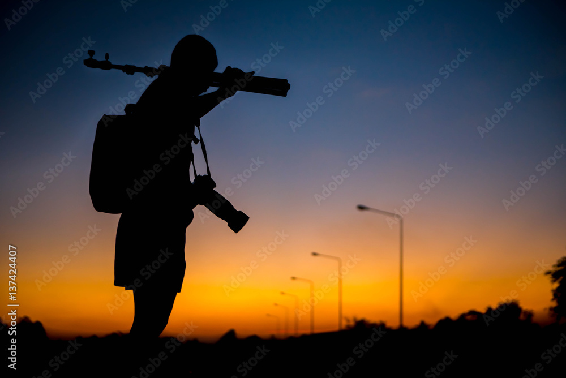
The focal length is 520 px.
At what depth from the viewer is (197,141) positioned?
2.63 meters

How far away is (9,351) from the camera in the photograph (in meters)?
3.69

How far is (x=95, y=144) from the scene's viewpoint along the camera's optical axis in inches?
94.0

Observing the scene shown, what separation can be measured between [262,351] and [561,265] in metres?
20.4

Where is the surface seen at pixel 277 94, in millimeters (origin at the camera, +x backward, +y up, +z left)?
(-2910, 532, 34)

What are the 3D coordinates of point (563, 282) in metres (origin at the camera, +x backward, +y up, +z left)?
(-27.25, -4.92, -14.82)

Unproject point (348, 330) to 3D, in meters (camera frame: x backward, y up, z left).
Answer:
(-29.17, -7.99, -3.70)

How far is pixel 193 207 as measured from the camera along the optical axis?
258 cm

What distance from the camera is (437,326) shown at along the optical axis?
18.7 m

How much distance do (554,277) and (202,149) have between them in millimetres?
29405

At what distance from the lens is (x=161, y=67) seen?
2773mm

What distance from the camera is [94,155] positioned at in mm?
2396

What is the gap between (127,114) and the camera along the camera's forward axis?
249cm

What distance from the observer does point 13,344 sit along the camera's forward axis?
3664 millimetres
